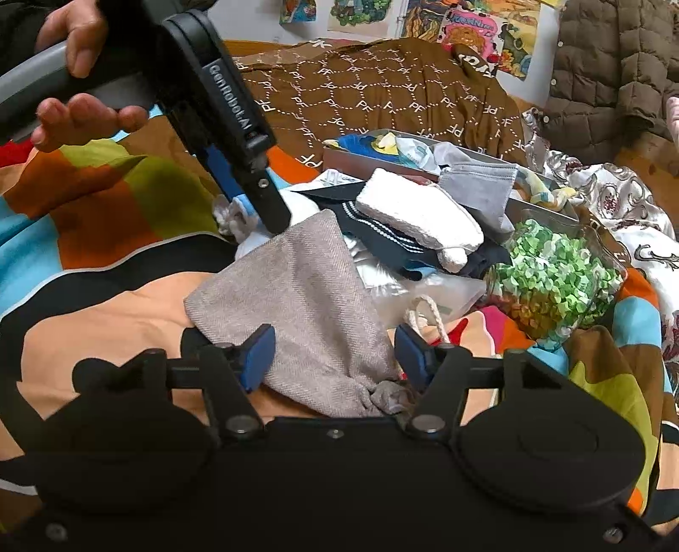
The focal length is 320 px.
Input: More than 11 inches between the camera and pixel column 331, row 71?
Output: yes
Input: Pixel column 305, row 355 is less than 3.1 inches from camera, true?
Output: no
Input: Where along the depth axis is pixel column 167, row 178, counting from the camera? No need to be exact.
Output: 10 inches
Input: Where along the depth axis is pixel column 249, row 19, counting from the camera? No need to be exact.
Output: 45 inches
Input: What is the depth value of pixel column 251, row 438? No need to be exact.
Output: 2 inches
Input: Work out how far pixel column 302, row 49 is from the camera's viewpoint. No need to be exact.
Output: 37 inches
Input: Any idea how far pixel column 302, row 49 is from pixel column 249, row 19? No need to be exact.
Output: 21 inches
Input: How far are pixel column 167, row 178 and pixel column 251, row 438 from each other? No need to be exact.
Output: 11 inches
